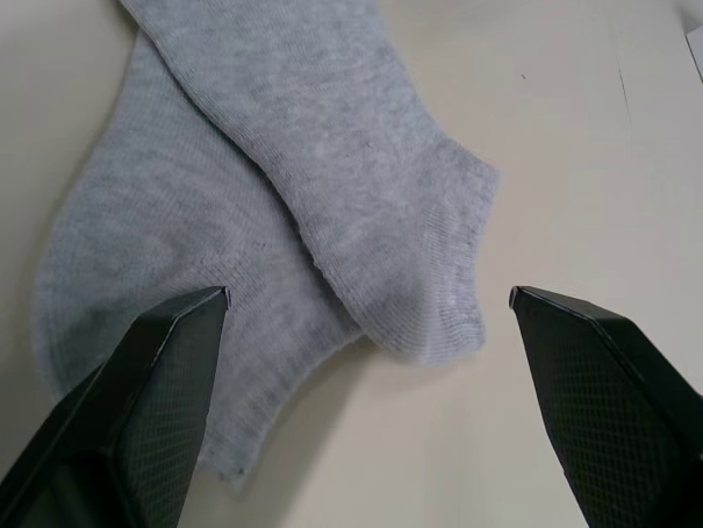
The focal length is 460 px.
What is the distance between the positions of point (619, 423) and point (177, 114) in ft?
0.364

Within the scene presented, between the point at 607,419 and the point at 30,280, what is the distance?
0.102 meters

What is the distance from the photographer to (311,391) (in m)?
0.109

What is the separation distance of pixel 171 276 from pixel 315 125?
0.059 metres

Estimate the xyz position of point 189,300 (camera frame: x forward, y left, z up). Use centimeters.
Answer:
(8.0, 2.9, -0.6)

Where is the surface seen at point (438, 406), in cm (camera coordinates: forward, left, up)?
(12.4, -2.3, -3.8)

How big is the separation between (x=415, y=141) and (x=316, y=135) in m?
0.041

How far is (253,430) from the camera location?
0.098 metres

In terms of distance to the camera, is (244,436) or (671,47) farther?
(671,47)

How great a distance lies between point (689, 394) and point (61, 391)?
99 mm

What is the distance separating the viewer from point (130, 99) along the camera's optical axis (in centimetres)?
10.8

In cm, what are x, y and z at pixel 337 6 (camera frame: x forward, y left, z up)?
(15.3, 0.5, 8.7)

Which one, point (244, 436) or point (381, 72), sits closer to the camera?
point (244, 436)

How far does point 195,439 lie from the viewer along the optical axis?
0.260ft

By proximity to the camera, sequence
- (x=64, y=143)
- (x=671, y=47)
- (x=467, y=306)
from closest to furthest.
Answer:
(x=64, y=143) → (x=467, y=306) → (x=671, y=47)

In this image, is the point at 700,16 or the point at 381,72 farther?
the point at 700,16

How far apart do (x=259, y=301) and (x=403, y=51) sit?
0.111 metres

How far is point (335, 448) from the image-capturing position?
0.356ft

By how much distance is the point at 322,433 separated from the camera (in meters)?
0.108

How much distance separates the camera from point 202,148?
0.111 meters

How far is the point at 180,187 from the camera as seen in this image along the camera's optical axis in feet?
0.340

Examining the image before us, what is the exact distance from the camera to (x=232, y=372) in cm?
10.0

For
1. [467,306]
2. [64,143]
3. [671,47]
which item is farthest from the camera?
[671,47]
